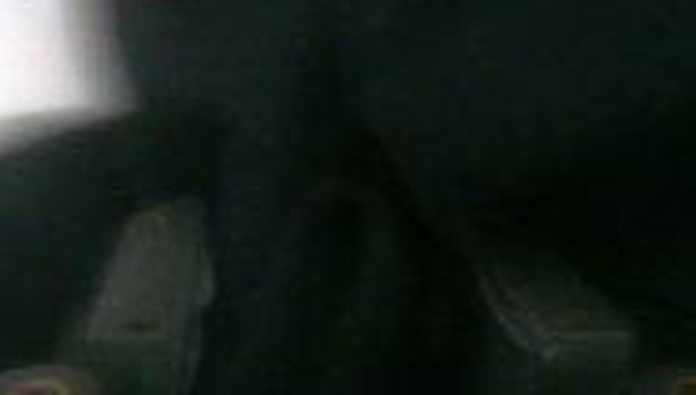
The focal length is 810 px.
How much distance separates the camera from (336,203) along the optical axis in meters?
0.097

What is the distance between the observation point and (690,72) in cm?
9.9

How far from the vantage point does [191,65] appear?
0.110 m

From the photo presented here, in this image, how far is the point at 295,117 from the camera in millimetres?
100

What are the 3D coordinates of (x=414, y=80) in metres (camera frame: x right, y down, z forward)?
(0.008, -0.014, 0.099)

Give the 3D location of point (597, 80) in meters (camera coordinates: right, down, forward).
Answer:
(0.028, -0.013, 0.098)

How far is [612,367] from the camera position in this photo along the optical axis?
71mm

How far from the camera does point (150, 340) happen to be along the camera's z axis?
73 mm

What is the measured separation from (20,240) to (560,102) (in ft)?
0.237

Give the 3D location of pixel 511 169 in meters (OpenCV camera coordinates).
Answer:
(0.019, -0.003, 0.098)

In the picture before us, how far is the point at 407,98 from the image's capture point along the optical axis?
0.099m

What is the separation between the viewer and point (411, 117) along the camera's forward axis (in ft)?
0.324

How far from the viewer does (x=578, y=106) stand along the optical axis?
3.84 inches

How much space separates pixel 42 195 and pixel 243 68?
34mm
